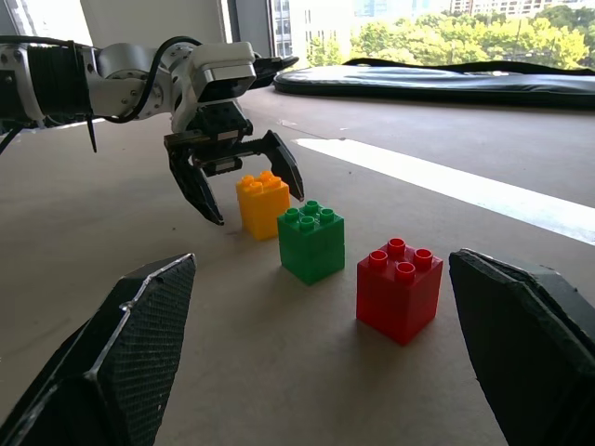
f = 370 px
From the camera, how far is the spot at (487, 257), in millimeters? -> 86 mm
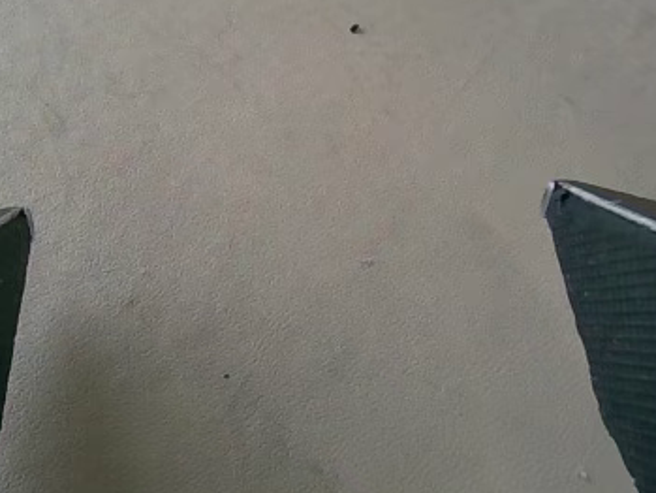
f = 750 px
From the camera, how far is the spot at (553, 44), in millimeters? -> 165 mm
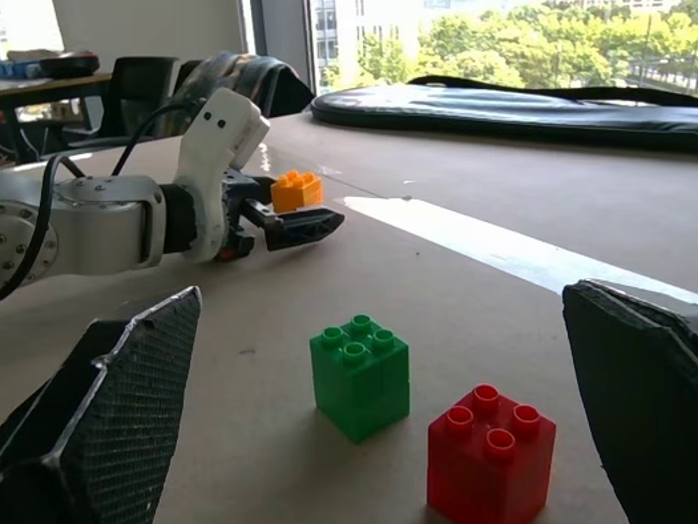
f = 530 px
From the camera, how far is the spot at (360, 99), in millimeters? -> 779 mm
